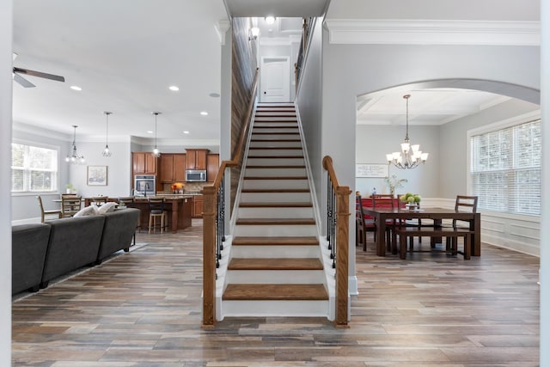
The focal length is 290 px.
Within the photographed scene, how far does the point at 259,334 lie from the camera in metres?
2.17

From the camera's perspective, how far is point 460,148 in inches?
267

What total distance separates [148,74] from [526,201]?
269 inches

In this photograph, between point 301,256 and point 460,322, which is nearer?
point 460,322

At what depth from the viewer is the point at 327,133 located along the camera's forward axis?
10.00 ft

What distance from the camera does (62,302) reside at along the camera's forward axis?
2.77 metres

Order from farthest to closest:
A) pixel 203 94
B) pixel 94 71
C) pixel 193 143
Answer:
1. pixel 193 143
2. pixel 203 94
3. pixel 94 71

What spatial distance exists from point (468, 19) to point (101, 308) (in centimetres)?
458

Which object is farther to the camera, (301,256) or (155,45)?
(155,45)

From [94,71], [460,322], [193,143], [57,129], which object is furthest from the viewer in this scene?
[193,143]

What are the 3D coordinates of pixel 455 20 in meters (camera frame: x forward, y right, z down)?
(2.94, 1.86, -1.68)

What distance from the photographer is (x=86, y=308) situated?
2.64m

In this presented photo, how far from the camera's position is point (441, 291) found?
3084 mm

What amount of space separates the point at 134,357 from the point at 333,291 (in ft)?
5.06

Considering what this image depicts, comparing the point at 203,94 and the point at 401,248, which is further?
the point at 203,94

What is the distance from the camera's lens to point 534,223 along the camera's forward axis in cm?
480

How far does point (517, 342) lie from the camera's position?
82.8 inches

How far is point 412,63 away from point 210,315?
10.5ft

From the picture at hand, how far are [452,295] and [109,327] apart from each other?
3270mm

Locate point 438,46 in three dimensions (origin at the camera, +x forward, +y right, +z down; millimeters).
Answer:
(3061, 1757, -1466)

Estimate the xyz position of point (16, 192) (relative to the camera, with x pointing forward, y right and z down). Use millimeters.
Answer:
(7629, -6907, 230)

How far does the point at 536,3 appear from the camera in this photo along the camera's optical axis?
262 centimetres

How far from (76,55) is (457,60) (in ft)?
15.6
